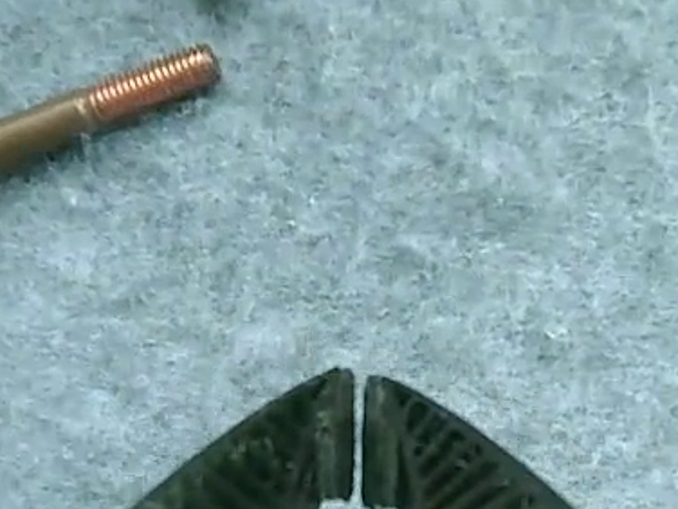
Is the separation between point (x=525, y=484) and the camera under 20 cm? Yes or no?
Yes
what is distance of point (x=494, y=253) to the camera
Around 18.4 cm
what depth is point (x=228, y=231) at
Around 18.9 cm
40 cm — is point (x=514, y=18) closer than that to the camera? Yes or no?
Yes
